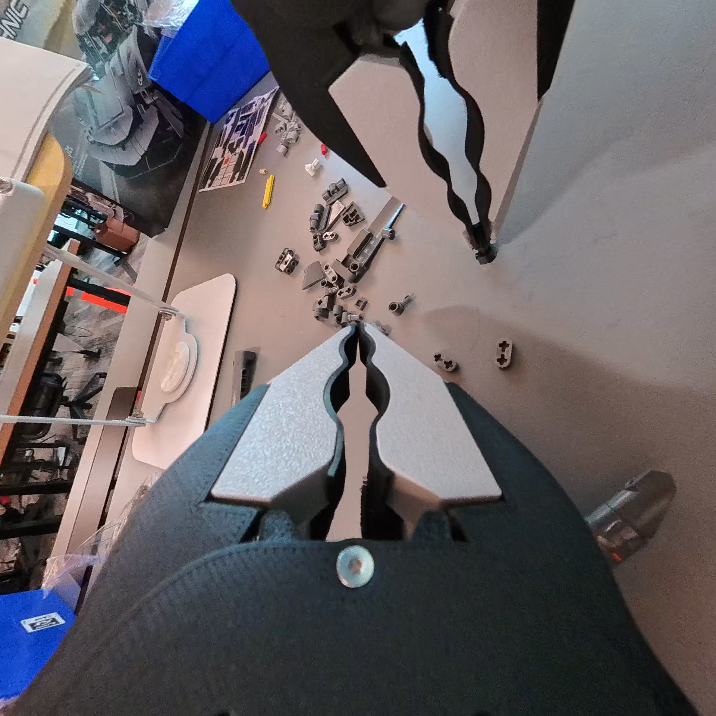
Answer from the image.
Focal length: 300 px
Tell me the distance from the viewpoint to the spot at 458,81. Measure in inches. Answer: The range from the camera to the spot at 458,81 is 3.9 in.
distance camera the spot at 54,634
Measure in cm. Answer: Along the camera's viewing axis, the spot at 54,634 is 31.7 cm out.
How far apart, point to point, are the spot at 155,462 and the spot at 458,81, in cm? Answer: Straight-line distance, the spot at 155,462 to the spot at 458,81: 41.3 cm.
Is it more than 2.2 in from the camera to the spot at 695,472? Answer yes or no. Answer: Yes
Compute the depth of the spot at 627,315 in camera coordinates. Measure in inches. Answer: Seen from the camera, the spot at 627,315 lies at a depth of 5.2 in.
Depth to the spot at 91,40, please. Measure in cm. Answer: In this image, the depth of the spot at 91,40 is roughly 44.2 cm.
